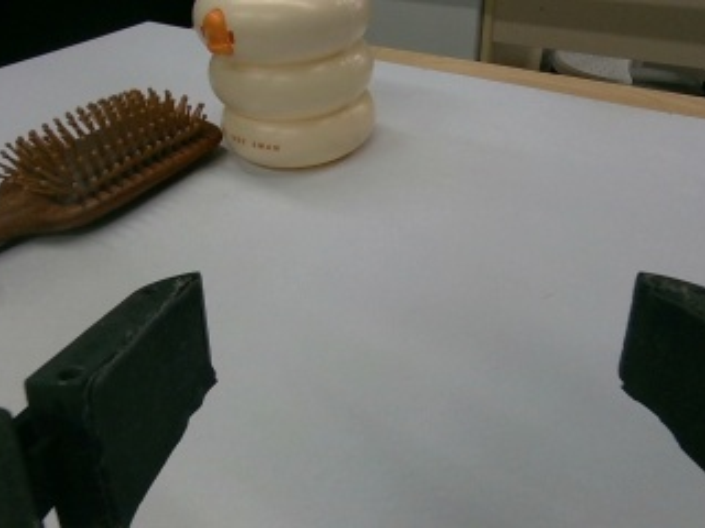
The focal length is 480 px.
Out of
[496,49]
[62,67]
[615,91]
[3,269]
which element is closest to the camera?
[3,269]

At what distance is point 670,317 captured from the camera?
0.081 meters

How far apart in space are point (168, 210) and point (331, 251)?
0.108 meters

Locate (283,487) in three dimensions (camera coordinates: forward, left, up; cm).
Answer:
(15.3, 2.2, -7.1)

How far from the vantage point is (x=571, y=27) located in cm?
125.2

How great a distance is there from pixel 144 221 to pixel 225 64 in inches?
3.91

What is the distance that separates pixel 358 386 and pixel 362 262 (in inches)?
2.77

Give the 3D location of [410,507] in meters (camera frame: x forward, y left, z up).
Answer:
(0.144, -0.018, -0.074)

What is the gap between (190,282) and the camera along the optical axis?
0.088m

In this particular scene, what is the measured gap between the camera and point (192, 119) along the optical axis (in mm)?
318

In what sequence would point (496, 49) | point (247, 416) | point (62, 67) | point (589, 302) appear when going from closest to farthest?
point (247, 416) < point (589, 302) < point (62, 67) < point (496, 49)

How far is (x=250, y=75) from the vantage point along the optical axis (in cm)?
26.4

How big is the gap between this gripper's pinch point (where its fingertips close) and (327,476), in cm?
7.8

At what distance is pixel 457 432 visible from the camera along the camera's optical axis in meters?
0.161

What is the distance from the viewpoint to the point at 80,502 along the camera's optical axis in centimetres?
6.5

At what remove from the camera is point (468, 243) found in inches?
9.33

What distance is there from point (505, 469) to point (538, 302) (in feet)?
0.259

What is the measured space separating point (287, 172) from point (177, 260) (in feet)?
0.308

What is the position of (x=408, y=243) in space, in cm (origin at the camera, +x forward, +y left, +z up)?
(24.1, -2.9, 1.0)

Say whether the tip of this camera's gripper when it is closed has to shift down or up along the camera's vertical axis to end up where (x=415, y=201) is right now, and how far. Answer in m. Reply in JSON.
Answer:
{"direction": "up", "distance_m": 0.042}

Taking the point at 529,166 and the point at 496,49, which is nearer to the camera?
the point at 529,166

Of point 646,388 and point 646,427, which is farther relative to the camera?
point 646,427

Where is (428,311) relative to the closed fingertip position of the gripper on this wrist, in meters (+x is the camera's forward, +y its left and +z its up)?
(0.092, -0.019, -0.014)

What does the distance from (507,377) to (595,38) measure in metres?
1.370

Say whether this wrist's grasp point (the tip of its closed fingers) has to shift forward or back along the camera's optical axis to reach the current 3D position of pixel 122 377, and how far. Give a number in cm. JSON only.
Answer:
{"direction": "back", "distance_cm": 4.4}

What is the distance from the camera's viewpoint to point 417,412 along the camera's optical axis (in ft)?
0.553

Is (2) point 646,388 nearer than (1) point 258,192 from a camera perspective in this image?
Yes
